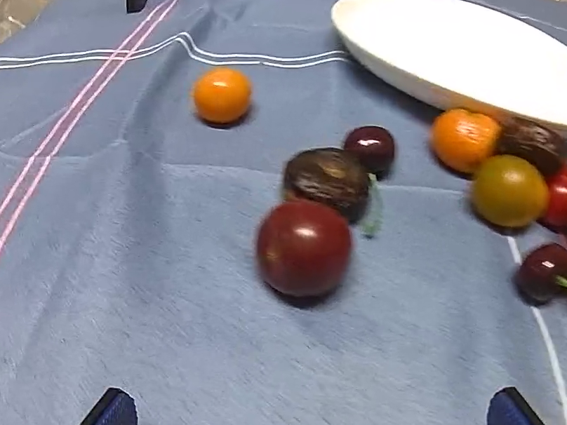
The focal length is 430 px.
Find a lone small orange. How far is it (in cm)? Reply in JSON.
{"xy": [222, 95], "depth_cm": 23.4}
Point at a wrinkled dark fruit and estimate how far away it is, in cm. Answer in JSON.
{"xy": [327, 183], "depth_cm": 19.1}
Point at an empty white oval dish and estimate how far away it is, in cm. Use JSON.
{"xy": [471, 59], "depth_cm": 33.8}
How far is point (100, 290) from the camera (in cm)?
16.5
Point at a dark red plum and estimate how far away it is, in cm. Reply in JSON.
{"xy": [304, 250], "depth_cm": 15.6}
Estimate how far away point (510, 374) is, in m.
0.16
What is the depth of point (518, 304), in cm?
18.1
